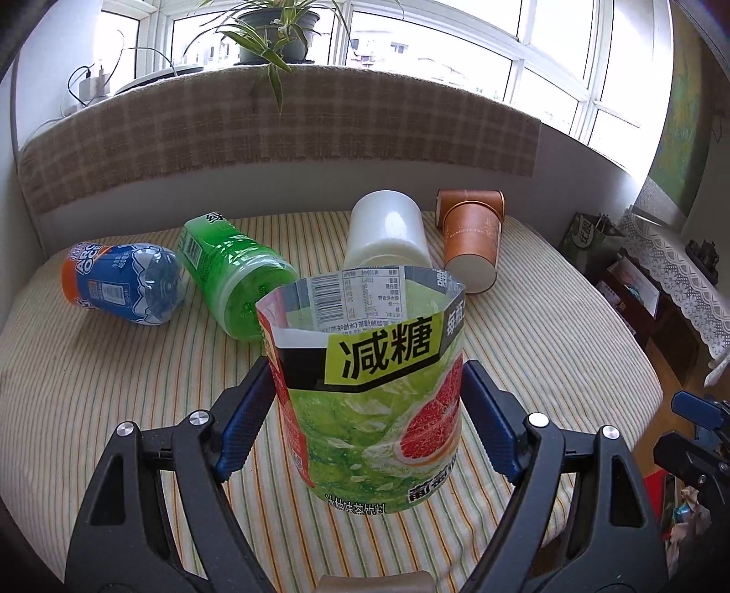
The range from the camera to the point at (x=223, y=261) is 6.7 inches.
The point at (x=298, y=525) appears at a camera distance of 4.3 inches.
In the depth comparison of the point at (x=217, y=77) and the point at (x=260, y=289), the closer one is the point at (x=260, y=289).
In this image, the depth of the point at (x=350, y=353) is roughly 2.9 inches.
